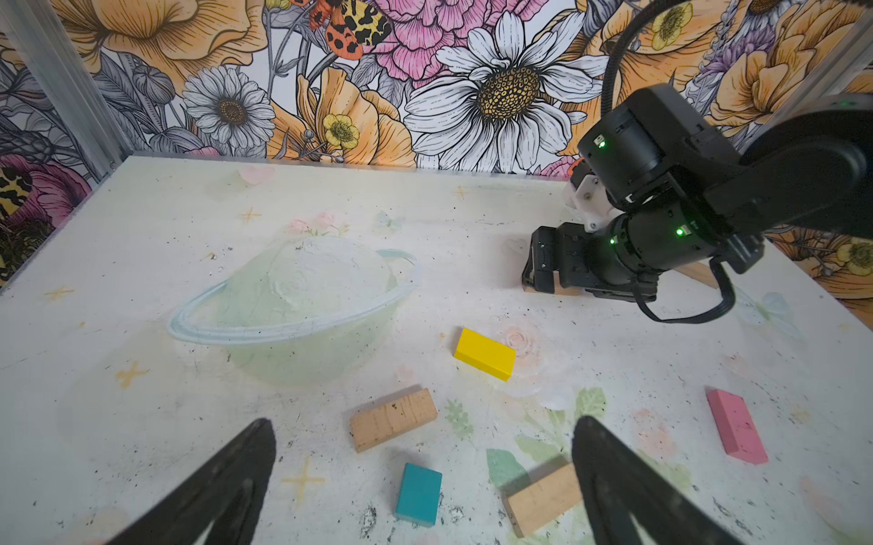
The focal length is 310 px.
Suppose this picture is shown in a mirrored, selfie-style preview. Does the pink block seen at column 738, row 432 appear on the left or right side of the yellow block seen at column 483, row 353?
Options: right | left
left

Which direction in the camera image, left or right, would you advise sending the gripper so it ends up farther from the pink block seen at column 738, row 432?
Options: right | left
left

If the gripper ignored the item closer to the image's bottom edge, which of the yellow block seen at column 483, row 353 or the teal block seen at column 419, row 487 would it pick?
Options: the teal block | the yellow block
the yellow block

